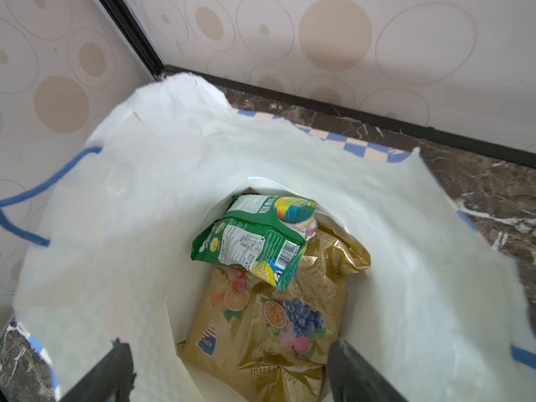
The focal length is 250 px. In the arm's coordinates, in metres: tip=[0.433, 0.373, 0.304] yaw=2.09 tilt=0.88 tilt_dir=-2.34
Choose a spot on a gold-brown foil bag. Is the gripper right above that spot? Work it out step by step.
Gold-brown foil bag: pixel (276, 331)
Going straight down, the gripper lands at: (290, 325)
Gap right in the picture ≈ -0.017 m
Gap up in the picture ≈ -0.006 m
Picture right, in the arm's axes = (cos(yaw), sin(yaw)) = (cos(2.09), sin(2.09)) = (-0.496, 0.868)
Picture up, in the arm's axes = (-sin(yaw), cos(yaw)) = (-0.868, -0.496)
Move = gap right * picture right + gap up * picture up = -0.017 * (-0.496, 0.868) + (-0.006) * (-0.868, -0.496) = (0.014, -0.012) m
Target = tip + move = (0.433, 0.373) + (0.014, -0.012) = (0.447, 0.361) m
Length of the move = sqrt(0.014^2 + (-0.012)^2) = 0.018 m
Lined up (within 0.02 m)? 0.018 < 0.02, so yes
